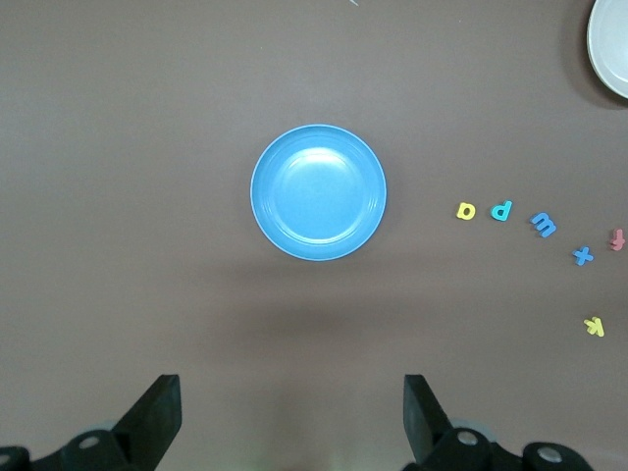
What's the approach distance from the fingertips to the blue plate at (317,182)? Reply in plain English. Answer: Projected onto the approach axis, the distance from the fingertips to the blue plate comes to 41.2 centimeters.
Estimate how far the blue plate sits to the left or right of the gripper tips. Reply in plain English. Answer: The left-right offset of the blue plate with respect to the end effector is 1.0 centimeters to the right.
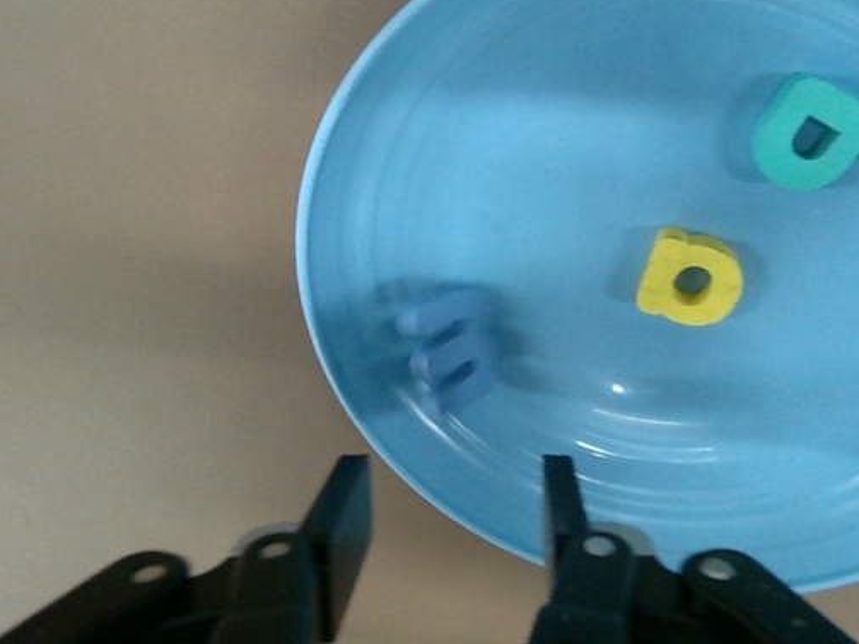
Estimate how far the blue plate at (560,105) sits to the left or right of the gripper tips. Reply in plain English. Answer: The left-right offset of the blue plate with respect to the end effector is 2.6 centimeters to the right.
